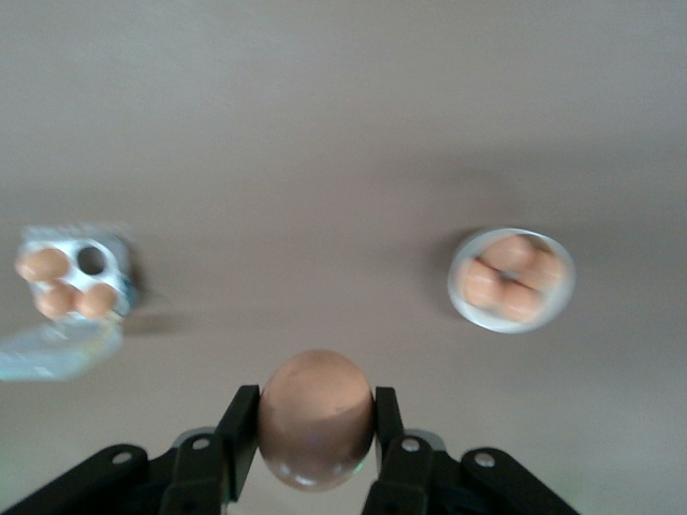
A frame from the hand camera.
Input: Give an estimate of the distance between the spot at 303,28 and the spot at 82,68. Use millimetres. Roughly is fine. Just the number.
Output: 230
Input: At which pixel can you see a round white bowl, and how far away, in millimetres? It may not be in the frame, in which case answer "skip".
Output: 536,314, 448 millimetres
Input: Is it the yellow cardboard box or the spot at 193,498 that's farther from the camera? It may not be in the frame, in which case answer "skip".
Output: skip
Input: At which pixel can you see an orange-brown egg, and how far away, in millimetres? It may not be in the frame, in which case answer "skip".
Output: 315,435, 140 millimetres
